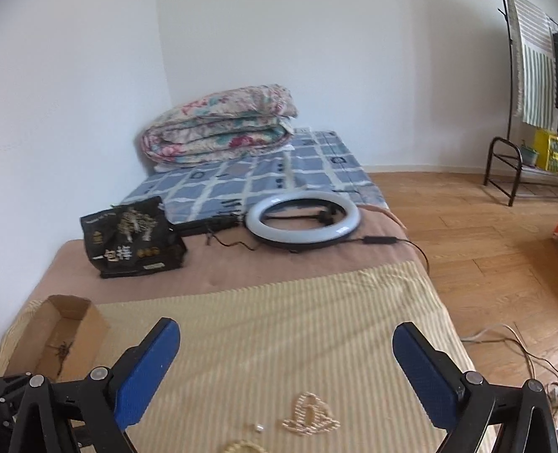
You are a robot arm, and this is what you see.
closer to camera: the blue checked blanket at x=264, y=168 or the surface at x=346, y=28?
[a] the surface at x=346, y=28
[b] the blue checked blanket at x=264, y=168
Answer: [b] the blue checked blanket at x=264, y=168
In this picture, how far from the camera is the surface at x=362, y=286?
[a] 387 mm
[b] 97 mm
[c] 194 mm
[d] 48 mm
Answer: [a] 387 mm
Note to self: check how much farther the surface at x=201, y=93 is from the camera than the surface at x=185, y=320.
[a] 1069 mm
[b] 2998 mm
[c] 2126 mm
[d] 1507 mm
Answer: [a] 1069 mm
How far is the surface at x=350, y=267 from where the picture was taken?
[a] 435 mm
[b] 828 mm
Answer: [a] 435 mm
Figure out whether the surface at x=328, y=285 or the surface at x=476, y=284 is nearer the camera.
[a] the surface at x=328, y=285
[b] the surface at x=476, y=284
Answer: [a] the surface at x=328, y=285
